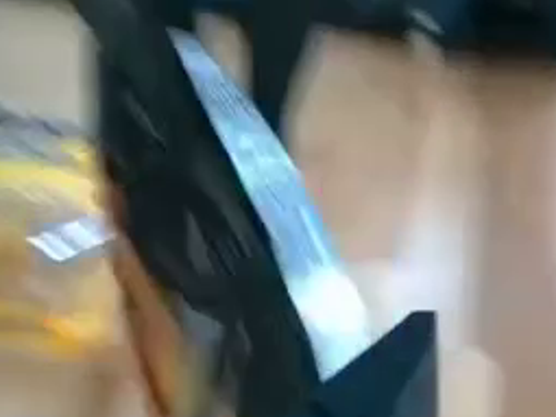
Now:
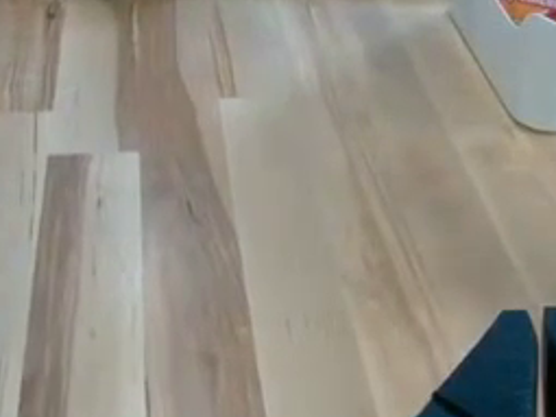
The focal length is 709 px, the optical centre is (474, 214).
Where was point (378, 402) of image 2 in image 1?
out of view
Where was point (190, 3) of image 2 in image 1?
out of view
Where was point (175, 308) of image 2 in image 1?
out of view
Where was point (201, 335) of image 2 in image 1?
out of view
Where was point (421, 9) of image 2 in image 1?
out of view
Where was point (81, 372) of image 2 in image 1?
out of view
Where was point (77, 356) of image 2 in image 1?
out of view
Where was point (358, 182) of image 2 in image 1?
out of view
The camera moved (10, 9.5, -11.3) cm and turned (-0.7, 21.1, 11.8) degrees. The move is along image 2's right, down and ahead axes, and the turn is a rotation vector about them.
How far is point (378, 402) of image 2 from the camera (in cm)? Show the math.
Match in image 1: out of view, so can't triangulate
Estimated depth ~ 30.0 cm
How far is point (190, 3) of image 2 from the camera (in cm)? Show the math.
Match in image 1: out of view, so can't triangulate
Estimated depth ~ 51.1 cm
